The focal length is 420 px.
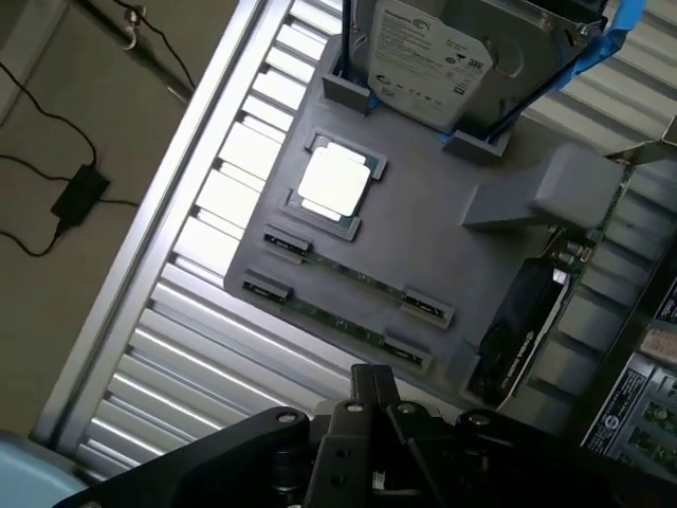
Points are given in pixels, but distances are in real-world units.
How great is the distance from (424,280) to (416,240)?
0.099ft

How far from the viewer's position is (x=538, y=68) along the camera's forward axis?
0.182 m

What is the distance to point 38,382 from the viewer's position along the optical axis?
1.254m

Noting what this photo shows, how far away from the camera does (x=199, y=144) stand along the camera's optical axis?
31.8 centimetres

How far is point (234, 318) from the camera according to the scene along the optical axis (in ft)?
1.058

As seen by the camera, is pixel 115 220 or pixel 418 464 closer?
pixel 418 464

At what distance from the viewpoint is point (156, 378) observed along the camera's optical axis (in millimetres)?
325

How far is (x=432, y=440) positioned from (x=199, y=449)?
0.050 meters

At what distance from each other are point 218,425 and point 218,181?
190 millimetres

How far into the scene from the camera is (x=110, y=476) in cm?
32.8

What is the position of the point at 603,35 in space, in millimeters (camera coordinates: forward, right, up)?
(153, 99, 83)

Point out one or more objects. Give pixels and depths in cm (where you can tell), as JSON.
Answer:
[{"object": "thin black cable", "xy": [41, 110]}, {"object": "dull tan floor", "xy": [63, 319], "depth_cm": 124.0}, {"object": "small black power block", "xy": [78, 193], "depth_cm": 120.2}]

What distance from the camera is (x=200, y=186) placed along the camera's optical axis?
0.318 meters

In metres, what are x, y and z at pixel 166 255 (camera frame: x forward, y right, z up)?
(0.320, -0.132, 0.003)

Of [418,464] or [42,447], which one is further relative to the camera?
[42,447]

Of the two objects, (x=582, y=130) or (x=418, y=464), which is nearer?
(x=418, y=464)

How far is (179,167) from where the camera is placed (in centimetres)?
31.8

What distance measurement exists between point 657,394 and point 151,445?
1.226 ft
